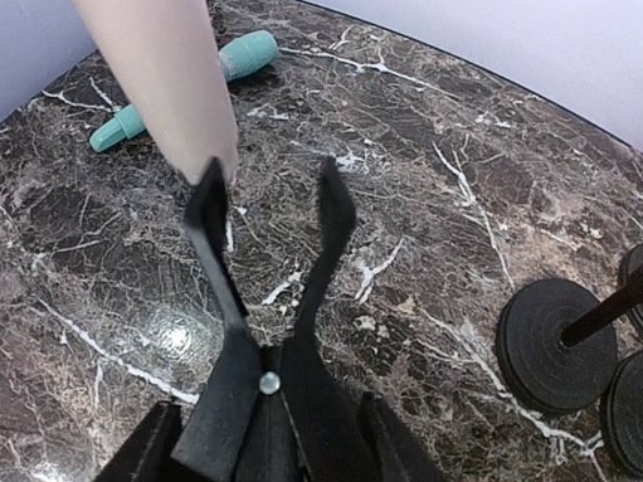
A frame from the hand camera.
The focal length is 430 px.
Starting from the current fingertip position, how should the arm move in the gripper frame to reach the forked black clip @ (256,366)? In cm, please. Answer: 0 centimeters left; 2 centimeters up; 0 centimeters back
